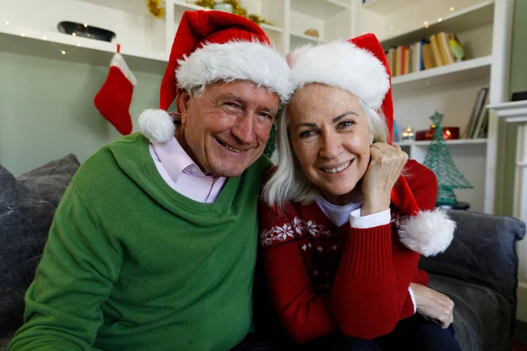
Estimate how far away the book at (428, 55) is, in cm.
267.2
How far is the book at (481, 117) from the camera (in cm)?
238.1
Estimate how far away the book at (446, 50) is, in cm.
251.6
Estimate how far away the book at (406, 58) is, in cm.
282.8
